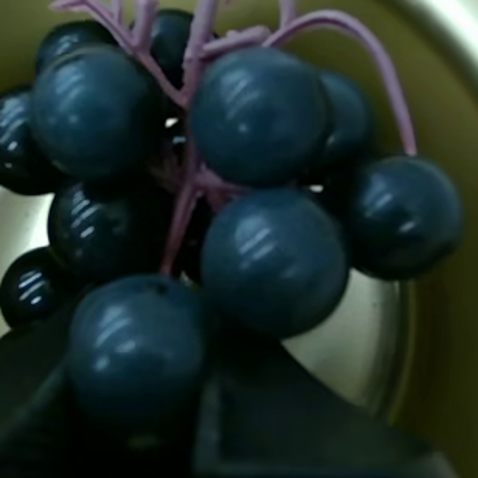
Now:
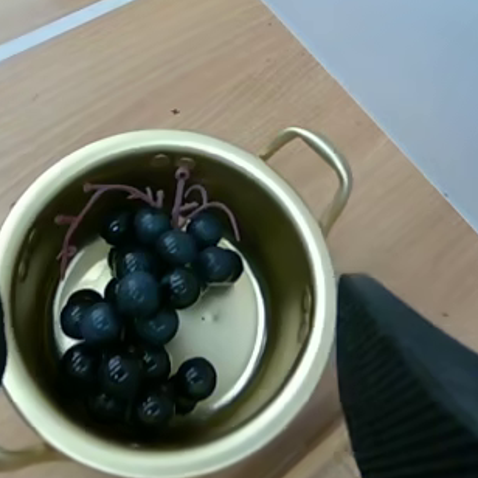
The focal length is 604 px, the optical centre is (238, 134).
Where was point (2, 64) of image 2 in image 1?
out of view
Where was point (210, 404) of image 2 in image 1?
out of view
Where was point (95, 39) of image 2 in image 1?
out of view
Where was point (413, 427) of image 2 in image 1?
on the gripper
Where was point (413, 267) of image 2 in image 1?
out of view
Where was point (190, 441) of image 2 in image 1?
out of view
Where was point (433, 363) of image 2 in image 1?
on the gripper
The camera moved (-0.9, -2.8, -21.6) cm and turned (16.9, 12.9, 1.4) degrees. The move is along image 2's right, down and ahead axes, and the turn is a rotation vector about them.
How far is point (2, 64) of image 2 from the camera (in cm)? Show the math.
Match in image 1: out of view, so can't triangulate
Depth by eye ≈ 41.5 cm
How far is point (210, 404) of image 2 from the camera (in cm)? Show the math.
Match in image 1: out of view, so can't triangulate
Depth by eye ≈ 30.9 cm
